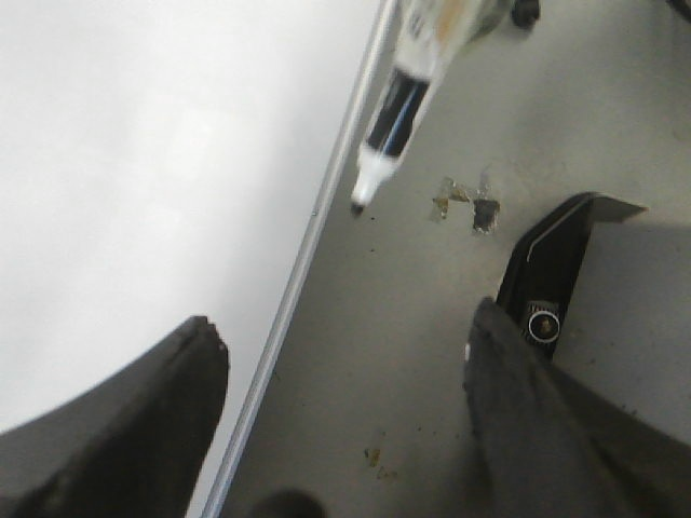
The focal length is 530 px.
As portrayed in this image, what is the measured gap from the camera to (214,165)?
369 millimetres

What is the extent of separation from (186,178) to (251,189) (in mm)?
55

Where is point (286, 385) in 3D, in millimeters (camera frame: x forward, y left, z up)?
(1120, 126, -319)

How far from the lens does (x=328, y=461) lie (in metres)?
1.078

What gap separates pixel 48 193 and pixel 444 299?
0.895m

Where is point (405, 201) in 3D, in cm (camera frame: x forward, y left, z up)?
(113.8, -12.7, 7.3)

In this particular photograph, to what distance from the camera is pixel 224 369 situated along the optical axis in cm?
11.8

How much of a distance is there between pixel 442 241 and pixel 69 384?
874 millimetres

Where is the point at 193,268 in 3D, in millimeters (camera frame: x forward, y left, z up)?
(373, 107, -23)

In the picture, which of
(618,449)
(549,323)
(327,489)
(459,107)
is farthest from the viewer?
(459,107)

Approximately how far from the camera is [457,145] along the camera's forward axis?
114.1 cm

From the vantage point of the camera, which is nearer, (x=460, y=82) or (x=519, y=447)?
(x=519, y=447)

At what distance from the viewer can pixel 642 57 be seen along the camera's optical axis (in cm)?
110.4

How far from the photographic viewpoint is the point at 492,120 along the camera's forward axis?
1138 mm

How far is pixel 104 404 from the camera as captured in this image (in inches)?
3.13

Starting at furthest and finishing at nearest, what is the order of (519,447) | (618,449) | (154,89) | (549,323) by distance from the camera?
1. (549,323)
2. (154,89)
3. (519,447)
4. (618,449)

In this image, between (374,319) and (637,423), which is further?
(374,319)

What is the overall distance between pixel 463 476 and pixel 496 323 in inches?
41.14

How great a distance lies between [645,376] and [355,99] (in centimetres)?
47.7

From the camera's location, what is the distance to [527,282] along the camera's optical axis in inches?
37.51

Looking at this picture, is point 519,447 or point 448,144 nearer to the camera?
point 519,447

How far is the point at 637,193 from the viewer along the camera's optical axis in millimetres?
1061

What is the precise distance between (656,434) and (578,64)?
47.52 inches
